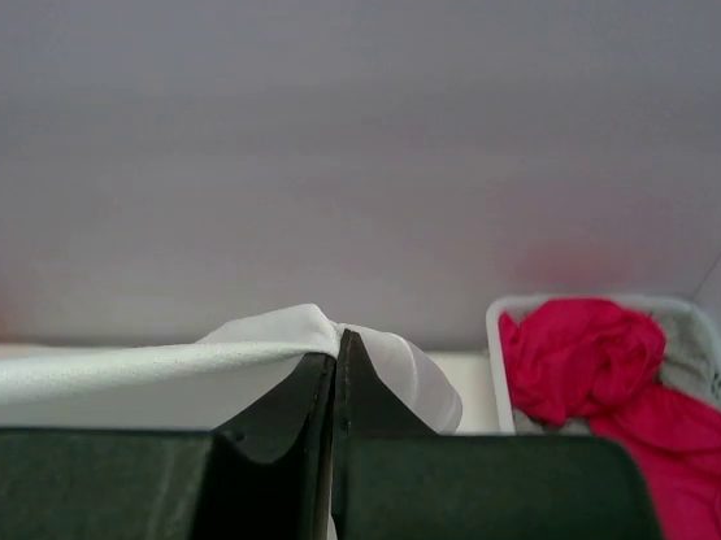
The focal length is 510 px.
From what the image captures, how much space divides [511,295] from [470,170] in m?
0.199

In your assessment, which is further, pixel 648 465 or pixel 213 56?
pixel 648 465

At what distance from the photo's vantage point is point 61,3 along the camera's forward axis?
15.87 inches

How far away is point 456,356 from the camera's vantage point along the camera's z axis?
0.702 m

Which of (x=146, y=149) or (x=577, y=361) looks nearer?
(x=146, y=149)

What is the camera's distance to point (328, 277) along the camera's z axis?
0.619 m

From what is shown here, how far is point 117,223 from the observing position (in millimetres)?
569

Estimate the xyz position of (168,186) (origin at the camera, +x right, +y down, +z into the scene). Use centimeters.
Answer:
(-19.9, -8.7, 52.9)

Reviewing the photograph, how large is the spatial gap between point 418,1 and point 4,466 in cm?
42.7

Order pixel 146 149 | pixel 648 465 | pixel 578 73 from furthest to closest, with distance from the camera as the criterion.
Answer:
pixel 648 465
pixel 146 149
pixel 578 73

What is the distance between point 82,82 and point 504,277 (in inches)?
18.88

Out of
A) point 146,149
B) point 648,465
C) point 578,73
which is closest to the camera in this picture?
point 578,73

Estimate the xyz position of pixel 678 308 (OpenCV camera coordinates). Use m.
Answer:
(0.387, 0.047, 0.611)

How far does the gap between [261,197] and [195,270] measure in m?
0.150

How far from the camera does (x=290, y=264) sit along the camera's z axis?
607 millimetres

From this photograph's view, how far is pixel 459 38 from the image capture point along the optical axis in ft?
1.354

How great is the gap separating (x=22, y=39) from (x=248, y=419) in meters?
0.483

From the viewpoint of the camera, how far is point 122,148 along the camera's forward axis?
0.499 m

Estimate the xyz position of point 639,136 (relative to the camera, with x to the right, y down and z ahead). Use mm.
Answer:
(258, -123, 469)

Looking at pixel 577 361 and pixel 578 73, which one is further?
pixel 577 361

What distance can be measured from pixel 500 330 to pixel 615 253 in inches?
6.09

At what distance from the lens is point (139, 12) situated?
1.334 feet

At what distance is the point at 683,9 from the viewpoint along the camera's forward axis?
0.390 m
